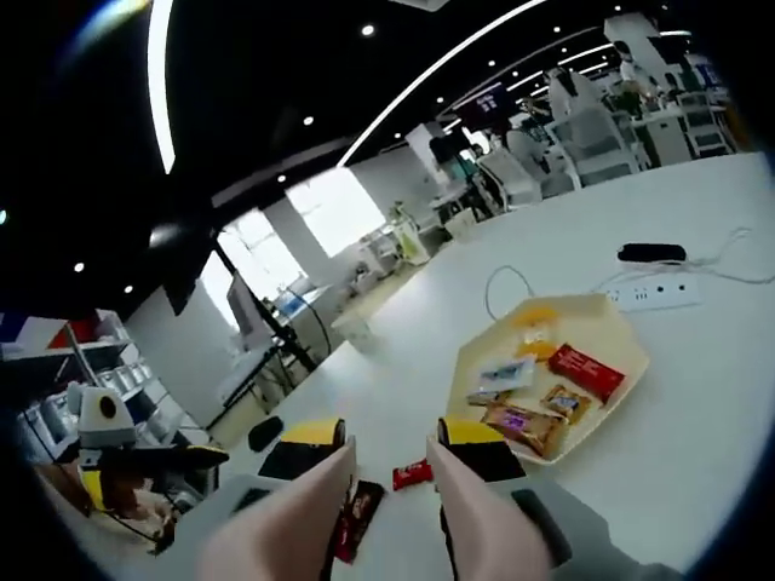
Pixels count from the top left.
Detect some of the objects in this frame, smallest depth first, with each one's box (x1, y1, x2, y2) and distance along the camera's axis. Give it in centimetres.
brown snack packet: [482, 404, 567, 458]; 17.6 cm
brown snack packet: [541, 384, 591, 425]; 19.3 cm
dark red snack bar: [392, 459, 434, 491]; 22.8 cm
dark red snack bar: [547, 344, 625, 403]; 23.1 cm
yellow snack packet: [512, 306, 558, 362]; 28.5 cm
computer monitor: [226, 274, 272, 351]; 70.4 cm
white office chair: [477, 148, 542, 212]; 159.8 cm

